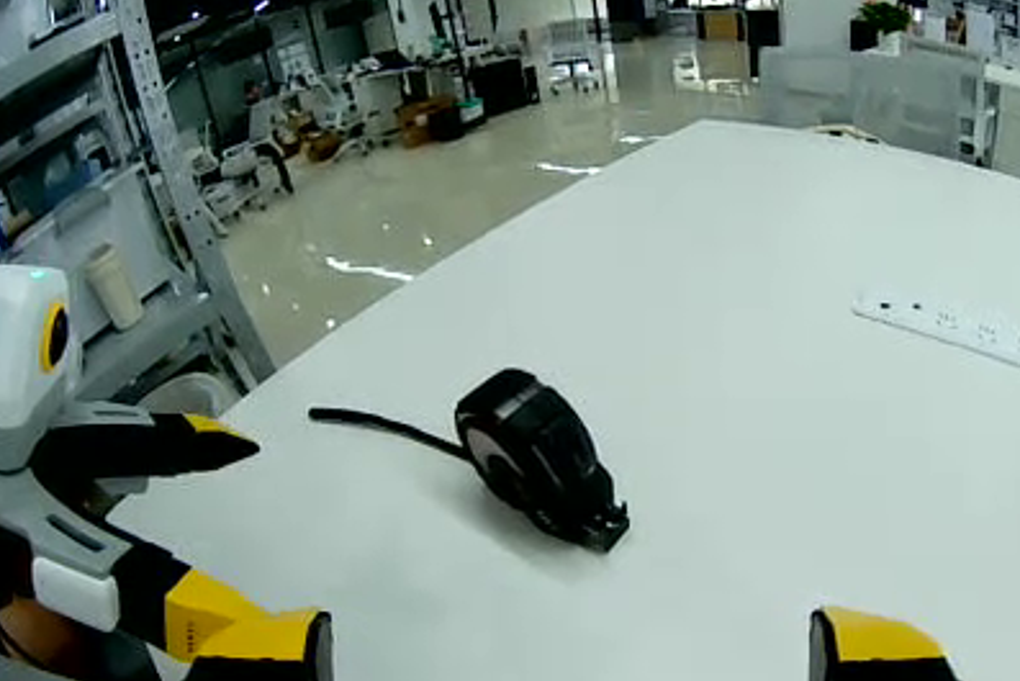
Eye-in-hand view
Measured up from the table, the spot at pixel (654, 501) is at zero centimetres.
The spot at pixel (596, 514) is two centimetres above the table.
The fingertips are fourteen centimetres off the table.
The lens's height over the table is twenty-six centimetres.
